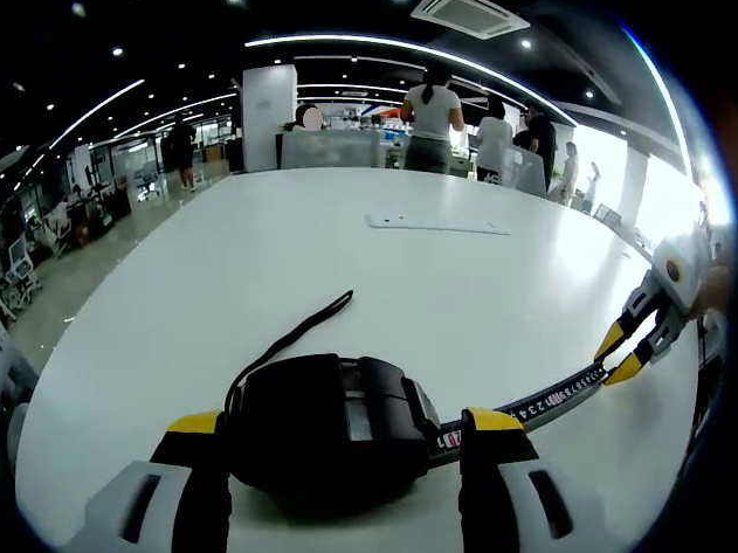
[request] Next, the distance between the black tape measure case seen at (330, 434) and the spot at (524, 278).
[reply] 33.3 centimeters
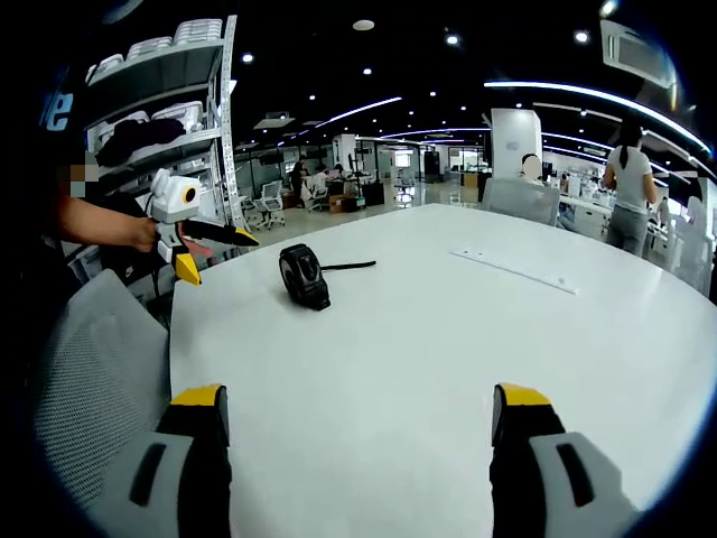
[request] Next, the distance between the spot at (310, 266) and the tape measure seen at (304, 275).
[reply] 1.7 centimeters
